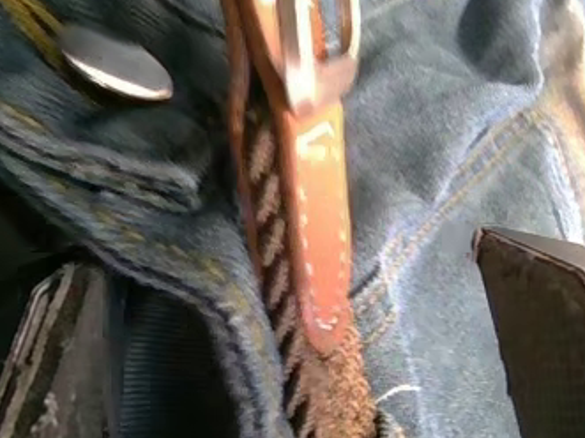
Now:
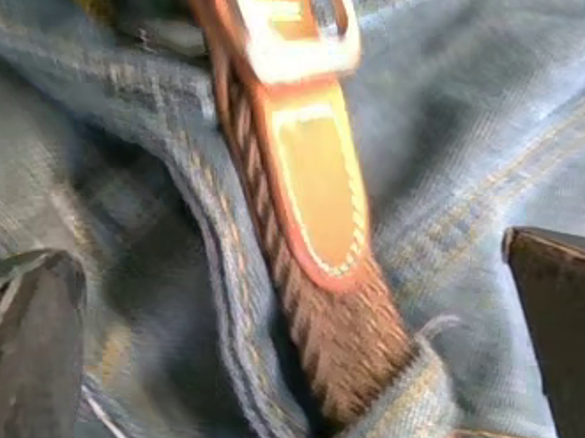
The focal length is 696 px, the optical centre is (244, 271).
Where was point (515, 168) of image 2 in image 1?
[410, 229]
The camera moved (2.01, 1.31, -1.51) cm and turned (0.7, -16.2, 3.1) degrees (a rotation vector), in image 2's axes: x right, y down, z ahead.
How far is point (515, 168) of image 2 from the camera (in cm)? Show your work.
In image 1: (410, 229)
Lens distortion: small
With the camera's turn undone = (410, 229) rotated by (-0.7, 16.2, -3.1) degrees = (637, 217)
Parallax in x = 637 − 515 = 122 px
Pixels from centre = 637 − 244 = 393 px
Depth = (focal length × move right − pixels from centre × move ahead) / parallax = (696 × 2.01 − 393 × (-1.51)) / 122 = (1398.96 − (-593.43)) / 122 = 1992.39 / 122 = 16.3 cm
